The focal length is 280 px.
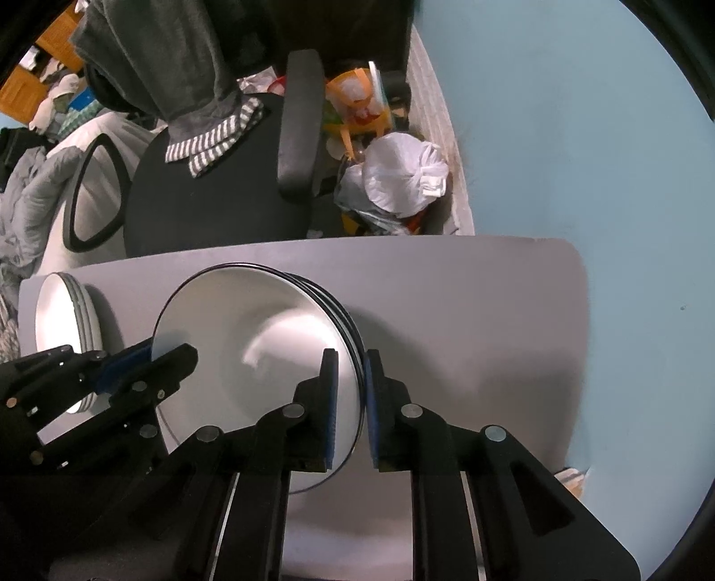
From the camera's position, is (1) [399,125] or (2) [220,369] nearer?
(2) [220,369]

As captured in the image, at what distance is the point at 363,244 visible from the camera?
0.677 feet

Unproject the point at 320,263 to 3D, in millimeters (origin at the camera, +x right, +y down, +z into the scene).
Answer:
(-19, -20, 209)

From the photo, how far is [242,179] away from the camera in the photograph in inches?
18.13

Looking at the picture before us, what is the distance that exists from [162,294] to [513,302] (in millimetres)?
311

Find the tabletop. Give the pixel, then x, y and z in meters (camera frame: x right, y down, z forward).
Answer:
(469, 313), at (0.095, 0.018, 0.196)

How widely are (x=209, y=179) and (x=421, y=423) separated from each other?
0.557 metres

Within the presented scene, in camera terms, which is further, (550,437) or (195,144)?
(195,144)

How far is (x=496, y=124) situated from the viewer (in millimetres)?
307

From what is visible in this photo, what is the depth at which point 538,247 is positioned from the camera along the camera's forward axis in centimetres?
19.1

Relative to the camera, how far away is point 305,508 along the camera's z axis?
0.649 ft

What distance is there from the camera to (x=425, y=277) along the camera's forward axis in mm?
200

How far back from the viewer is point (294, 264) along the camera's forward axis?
0.692 ft

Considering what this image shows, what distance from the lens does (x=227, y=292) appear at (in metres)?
0.134

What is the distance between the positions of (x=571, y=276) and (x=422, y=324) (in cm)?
15.1

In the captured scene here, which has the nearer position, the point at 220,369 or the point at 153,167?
the point at 220,369

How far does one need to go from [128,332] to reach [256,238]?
0.275m

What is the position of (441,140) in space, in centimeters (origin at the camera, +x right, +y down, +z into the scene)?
(23.4, -36.4, 57.1)
